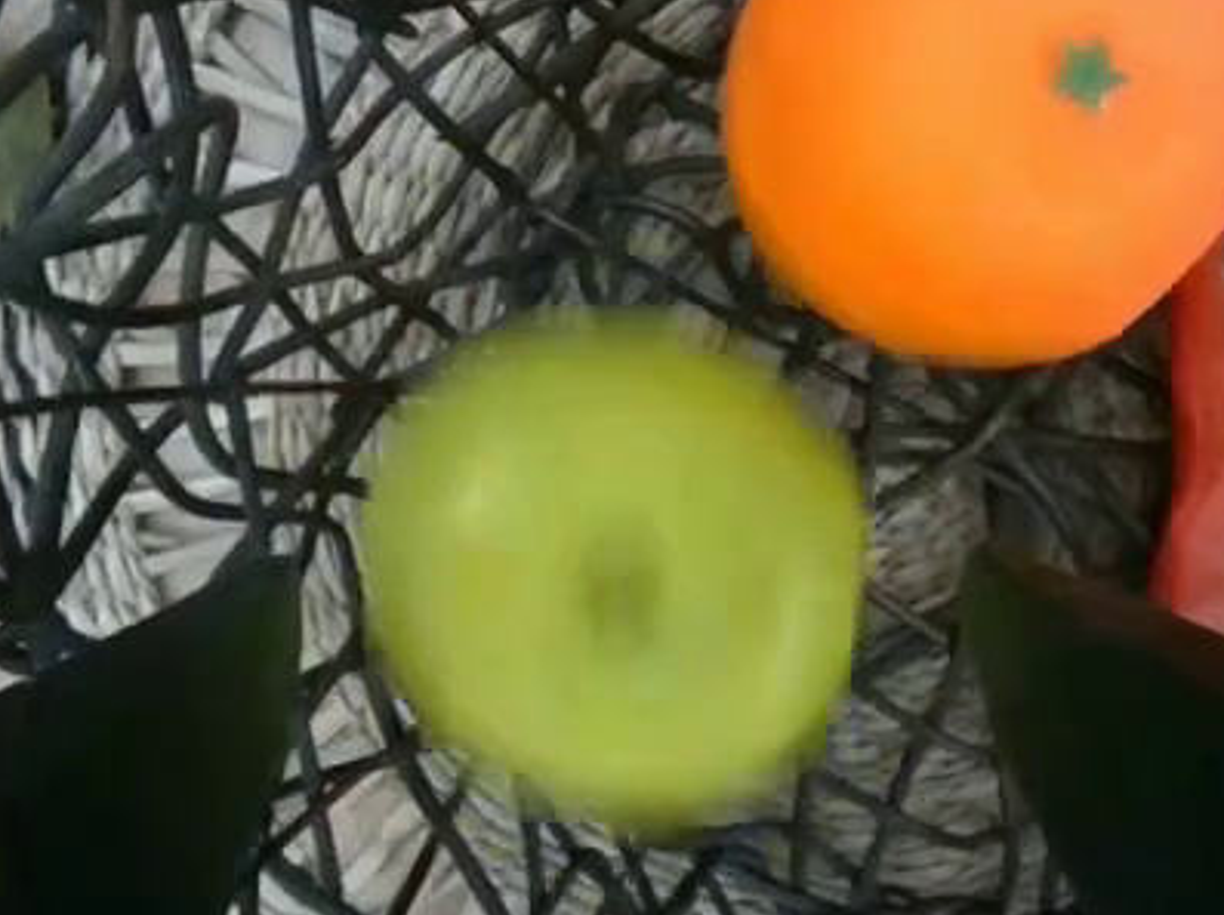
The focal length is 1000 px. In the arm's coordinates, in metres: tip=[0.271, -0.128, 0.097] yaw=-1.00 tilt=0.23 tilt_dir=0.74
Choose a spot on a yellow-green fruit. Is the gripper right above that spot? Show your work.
Yellow-green fruit: at (608, 568)
Where the gripper would land: (623, 545)
Error right in the picture ~ -0.002 m
Error up in the picture ~ -0.003 m
Picture right, in the arm's axes = (cos(yaw), sin(yaw)) = (cos(-1.00), sin(-1.00)) = (0.540, -0.841)
Picture up, in the arm's axes = (-sin(yaw), cos(yaw)) = (0.841, 0.540)
Move = error right * picture right + error up * picture up = -0.002 * (0.540, -0.841) + (-0.003) * (0.841, 0.540) = (-0.004, 0.000) m
Target = tip + move = (0.271, -0.128) + (-0.004, 0.000) = (0.267, -0.128) m
Distance to move = sqrt((-0.004)**2 + 0.000**2) = 0.004 m
Lined up (within 0.02 m)? 0.004 < 0.02, so yes
